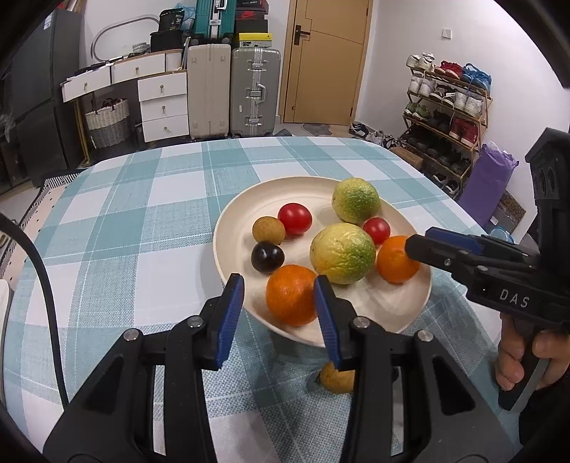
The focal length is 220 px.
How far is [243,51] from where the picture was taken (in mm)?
1234

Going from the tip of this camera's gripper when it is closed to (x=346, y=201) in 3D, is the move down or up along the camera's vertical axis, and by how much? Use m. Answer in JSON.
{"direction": "up", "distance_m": 0.060}

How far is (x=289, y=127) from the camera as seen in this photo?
2.18m

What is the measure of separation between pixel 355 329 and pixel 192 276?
0.17 m

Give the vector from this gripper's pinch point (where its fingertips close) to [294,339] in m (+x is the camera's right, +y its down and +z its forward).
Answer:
(0.011, 0.042, 0.000)

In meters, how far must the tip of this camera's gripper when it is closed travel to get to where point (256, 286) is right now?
0.07

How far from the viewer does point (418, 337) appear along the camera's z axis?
0.06 metres

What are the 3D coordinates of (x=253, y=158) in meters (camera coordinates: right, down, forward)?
(-0.049, -0.121, 0.396)

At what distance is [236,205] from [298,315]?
14.1cm

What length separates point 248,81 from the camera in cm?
141.4

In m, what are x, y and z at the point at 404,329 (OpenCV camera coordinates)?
(0.096, 0.081, 0.133)

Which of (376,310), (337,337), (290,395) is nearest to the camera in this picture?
(337,337)

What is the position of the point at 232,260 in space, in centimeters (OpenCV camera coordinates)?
(-4.3, 3.4, 19.9)

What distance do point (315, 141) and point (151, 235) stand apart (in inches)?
16.43

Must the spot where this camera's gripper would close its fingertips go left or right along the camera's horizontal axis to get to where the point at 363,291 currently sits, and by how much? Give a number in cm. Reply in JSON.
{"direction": "right", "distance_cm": 8.2}

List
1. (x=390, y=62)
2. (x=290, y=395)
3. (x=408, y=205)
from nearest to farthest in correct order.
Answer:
(x=290, y=395) < (x=408, y=205) < (x=390, y=62)

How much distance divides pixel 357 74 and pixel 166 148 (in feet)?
8.40

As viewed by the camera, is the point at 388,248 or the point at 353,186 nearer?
the point at 388,248

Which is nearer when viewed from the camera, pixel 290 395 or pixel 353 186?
pixel 290 395

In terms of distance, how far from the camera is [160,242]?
22.1cm

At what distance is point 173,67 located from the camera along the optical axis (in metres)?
1.21

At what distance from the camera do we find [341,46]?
1.76m

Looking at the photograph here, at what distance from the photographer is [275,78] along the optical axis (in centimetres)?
144.3

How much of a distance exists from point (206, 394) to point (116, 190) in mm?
335

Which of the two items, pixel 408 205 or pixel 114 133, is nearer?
pixel 408 205

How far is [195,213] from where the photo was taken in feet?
0.87

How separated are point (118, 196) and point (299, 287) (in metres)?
0.31
